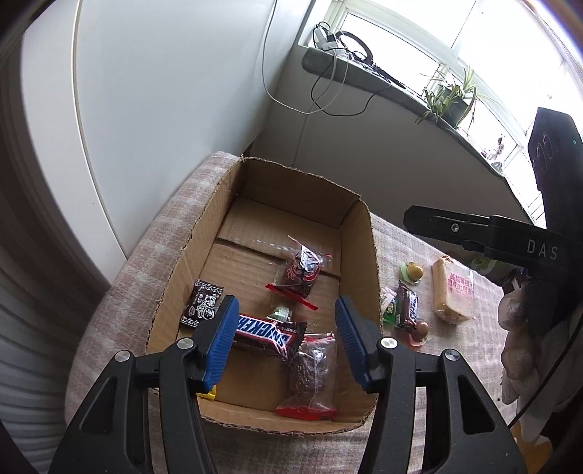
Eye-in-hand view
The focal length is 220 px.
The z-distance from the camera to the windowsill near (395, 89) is 18.8in.
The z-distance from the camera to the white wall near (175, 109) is 7.5in.
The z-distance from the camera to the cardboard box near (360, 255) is 9.7in.
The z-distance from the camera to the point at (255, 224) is 10.7in.
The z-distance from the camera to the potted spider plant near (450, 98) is 16.5in.
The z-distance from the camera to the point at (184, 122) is 8.8in.
